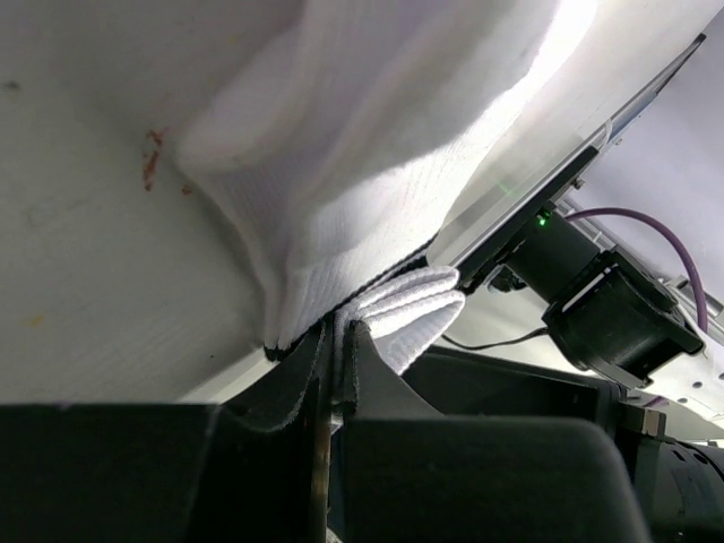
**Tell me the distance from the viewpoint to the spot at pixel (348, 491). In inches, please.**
1.2 in

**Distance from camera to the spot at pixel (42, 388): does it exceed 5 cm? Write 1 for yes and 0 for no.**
1

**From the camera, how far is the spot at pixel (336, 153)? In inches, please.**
2.8 in

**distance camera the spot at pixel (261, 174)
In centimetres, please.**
6.5 cm

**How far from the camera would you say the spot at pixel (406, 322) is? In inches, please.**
6.3 in

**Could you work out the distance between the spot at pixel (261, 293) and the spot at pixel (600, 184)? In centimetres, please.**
68.1 cm

